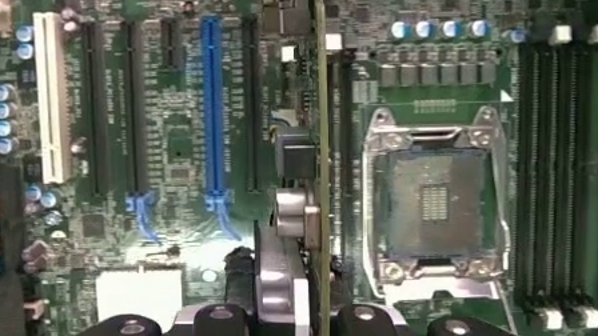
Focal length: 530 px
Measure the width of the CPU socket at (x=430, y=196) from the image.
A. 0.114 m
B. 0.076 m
B.
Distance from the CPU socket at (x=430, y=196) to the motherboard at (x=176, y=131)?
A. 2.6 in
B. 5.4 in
B.
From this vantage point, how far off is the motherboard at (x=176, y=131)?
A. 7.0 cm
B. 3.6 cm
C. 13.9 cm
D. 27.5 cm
D.
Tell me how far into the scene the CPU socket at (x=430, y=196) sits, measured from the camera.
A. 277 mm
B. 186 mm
A.
